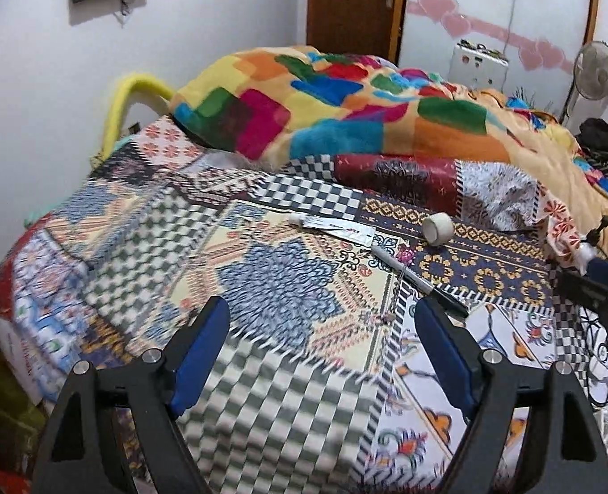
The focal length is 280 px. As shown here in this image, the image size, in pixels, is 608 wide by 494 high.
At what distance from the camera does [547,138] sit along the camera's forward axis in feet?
1.478

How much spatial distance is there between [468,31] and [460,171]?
1786mm

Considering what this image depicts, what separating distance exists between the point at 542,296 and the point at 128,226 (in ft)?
1.799

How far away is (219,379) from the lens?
21.7 centimetres

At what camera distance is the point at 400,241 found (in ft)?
1.036

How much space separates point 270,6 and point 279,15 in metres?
0.207

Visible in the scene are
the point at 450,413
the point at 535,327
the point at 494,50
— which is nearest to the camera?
the point at 450,413

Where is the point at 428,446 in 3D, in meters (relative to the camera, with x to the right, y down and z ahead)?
(0.100, 0.173, 0.169)

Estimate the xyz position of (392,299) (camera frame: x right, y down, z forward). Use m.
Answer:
(0.090, 0.055, 0.267)

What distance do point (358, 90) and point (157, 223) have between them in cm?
53.4

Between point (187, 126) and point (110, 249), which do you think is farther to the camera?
point (187, 126)

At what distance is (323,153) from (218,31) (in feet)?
4.890

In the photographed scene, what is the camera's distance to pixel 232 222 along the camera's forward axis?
1.144 ft

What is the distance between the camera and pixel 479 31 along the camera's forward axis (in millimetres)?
1145

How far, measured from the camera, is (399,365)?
222 millimetres

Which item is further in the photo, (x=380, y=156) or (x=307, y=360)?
(x=380, y=156)

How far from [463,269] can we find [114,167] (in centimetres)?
65.2

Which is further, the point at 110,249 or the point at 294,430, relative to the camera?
the point at 110,249

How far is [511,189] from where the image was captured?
0.347m

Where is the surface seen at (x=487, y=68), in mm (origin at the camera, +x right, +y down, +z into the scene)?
(1065, -1037, 1082)

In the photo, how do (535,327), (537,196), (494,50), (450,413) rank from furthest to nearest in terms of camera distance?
(494,50)
(537,196)
(535,327)
(450,413)

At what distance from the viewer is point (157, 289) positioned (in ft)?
0.922

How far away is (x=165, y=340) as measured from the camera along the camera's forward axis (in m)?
0.241
